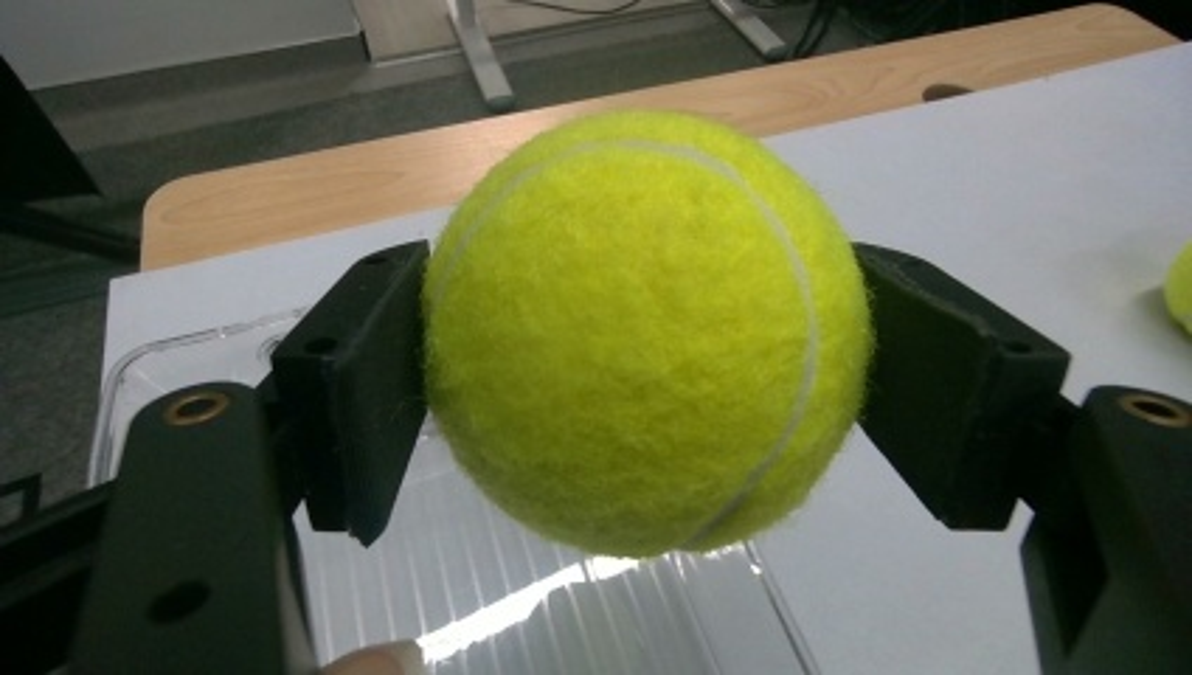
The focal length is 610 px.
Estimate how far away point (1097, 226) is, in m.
0.35
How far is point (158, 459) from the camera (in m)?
0.07
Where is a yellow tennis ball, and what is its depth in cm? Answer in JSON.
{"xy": [648, 330], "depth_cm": 7.8}
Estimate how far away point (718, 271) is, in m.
0.08
